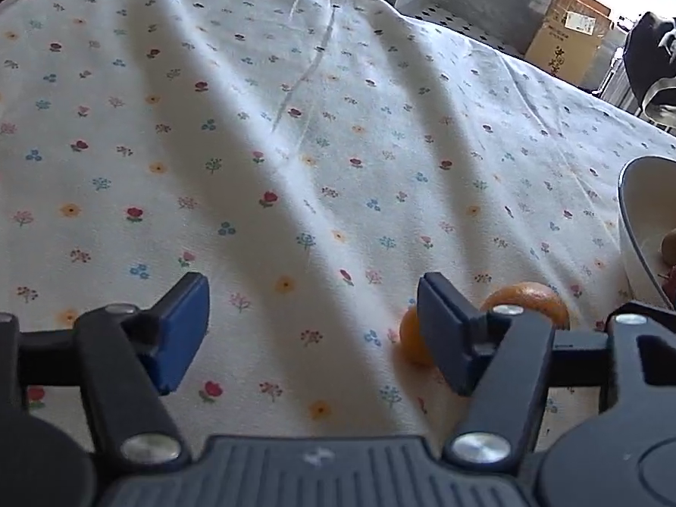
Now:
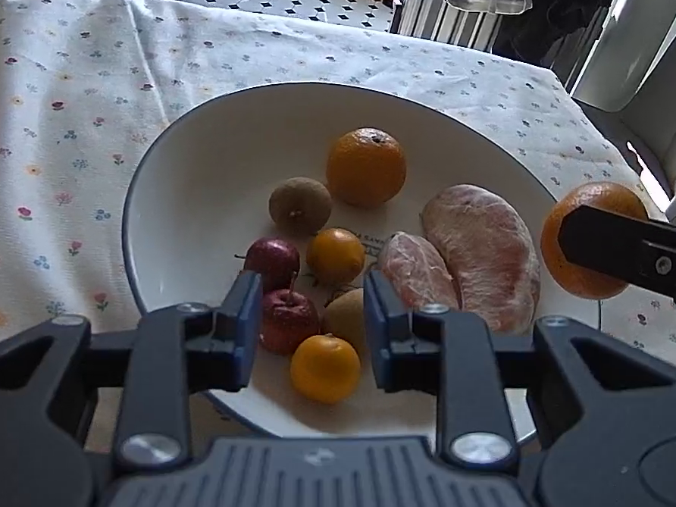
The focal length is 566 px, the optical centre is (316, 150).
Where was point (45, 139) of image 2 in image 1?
[492, 154]
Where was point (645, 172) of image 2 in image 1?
out of view
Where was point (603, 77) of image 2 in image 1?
out of view
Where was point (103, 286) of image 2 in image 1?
[574, 280]
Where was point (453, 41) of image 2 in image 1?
hidden
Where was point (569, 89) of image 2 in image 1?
out of view
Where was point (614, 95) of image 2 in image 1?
out of view
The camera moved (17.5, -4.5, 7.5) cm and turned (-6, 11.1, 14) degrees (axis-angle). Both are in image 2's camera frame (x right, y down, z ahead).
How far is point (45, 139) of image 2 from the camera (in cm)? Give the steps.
Match in image 1: (492, 154)
Lens distortion: too large to triangulate
Depth by eye ≈ 26.9 cm
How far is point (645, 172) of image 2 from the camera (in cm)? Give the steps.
Match in image 1: out of view, so can't triangulate
Depth by eye ≈ 97.2 cm
